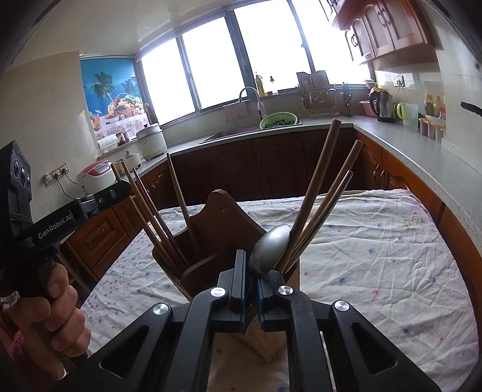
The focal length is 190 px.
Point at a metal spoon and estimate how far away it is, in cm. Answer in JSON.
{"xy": [270, 247], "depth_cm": 9.9}
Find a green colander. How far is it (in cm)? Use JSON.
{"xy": [271, 120], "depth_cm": 143.6}
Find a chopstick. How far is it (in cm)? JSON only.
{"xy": [322, 166], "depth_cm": 8.7}
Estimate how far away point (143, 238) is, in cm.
47.7
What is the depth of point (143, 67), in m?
1.67
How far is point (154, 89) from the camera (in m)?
1.84
